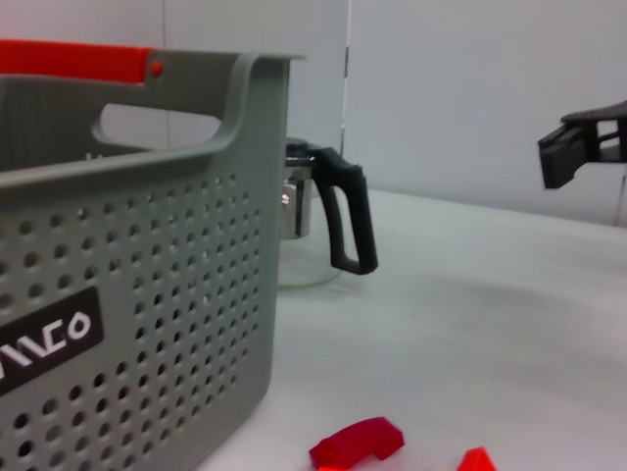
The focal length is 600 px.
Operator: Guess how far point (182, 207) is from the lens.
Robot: Around 0.237 m.
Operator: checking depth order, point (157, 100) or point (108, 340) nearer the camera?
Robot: Point (108, 340).
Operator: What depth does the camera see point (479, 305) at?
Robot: Around 0.499 m.
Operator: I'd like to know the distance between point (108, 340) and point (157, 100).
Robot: Around 0.207 m.
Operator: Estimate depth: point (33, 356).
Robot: Around 0.189 m.
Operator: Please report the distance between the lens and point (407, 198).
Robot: Around 0.867 m.
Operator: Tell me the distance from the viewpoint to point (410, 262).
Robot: Around 0.596 m.
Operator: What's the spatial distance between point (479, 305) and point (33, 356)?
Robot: Around 0.386 m.
